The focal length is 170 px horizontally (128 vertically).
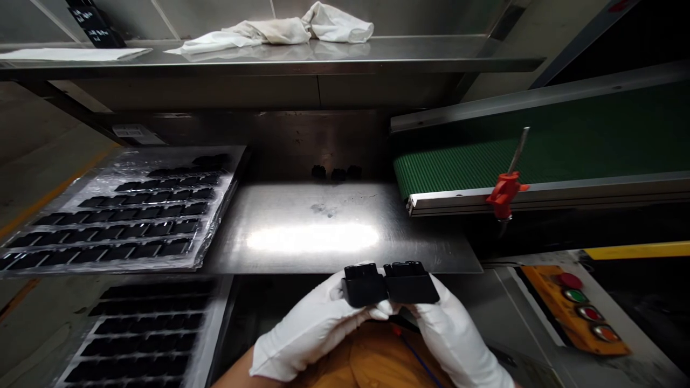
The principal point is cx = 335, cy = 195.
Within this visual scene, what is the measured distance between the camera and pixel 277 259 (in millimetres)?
450

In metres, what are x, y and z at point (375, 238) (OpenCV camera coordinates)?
(0.113, 0.161, 0.483)

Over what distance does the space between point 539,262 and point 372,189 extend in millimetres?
550

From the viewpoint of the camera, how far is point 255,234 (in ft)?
1.655

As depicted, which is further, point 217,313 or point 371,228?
point 217,313

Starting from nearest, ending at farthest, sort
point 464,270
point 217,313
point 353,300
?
1. point 353,300
2. point 464,270
3. point 217,313

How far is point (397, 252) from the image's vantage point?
45.9 centimetres

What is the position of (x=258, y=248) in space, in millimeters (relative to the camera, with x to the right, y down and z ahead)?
(-212, 197, 477)

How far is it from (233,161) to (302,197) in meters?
0.296

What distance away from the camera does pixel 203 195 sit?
491 millimetres

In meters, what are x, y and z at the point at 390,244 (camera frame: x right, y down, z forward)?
(0.155, 0.180, 0.473)

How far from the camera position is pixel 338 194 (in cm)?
58.3

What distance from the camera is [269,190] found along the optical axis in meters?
0.614

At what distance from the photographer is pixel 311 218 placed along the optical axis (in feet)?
1.737

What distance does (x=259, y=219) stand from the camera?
0.539 meters

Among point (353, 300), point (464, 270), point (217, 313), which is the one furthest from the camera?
point (217, 313)

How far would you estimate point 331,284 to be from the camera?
0.209m

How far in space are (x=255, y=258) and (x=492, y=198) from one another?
0.540 meters

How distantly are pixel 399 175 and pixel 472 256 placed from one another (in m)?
0.354

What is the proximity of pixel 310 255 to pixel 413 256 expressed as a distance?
271mm

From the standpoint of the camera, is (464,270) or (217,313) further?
(217,313)

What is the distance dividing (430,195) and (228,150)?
67.4cm
